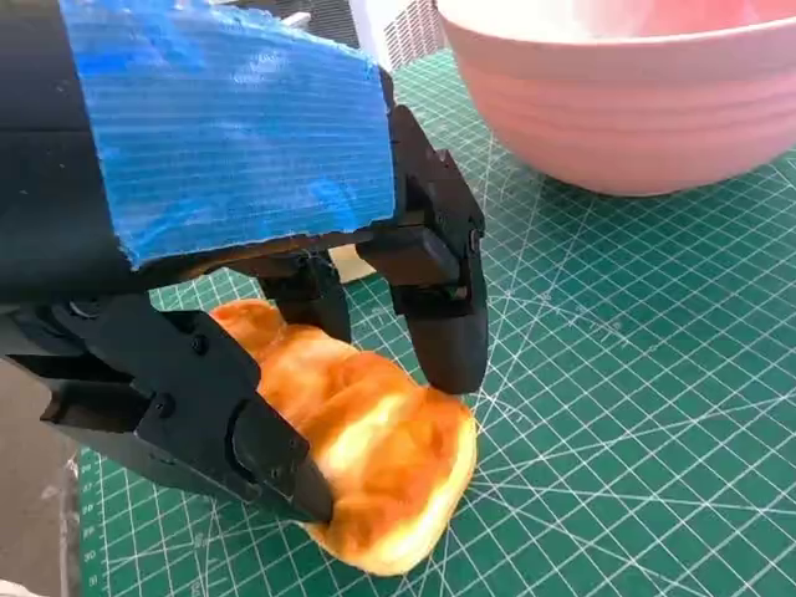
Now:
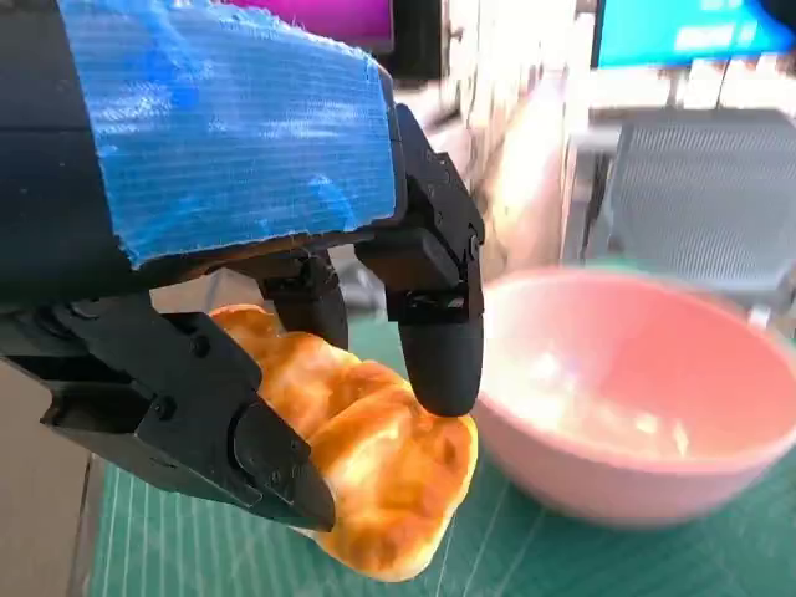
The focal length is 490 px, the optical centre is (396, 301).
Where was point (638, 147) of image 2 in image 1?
out of view
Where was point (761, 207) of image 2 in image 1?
out of view
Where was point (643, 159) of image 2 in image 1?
out of view
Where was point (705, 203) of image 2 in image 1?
out of view
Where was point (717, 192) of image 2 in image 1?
out of view
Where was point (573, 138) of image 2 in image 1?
out of view
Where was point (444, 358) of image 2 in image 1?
moved
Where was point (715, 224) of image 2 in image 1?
out of view
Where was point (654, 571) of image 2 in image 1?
[736, 236]
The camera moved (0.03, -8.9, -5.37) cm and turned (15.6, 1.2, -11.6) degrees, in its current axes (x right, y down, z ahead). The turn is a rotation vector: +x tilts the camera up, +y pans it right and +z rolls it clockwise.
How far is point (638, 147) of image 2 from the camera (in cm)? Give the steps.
Same point in image 1: out of view, so can't triangulate
Depth ≈ 100.8 cm
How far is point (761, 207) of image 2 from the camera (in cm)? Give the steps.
Same point in image 1: out of view, so can't triangulate
Depth ≈ 97.1 cm
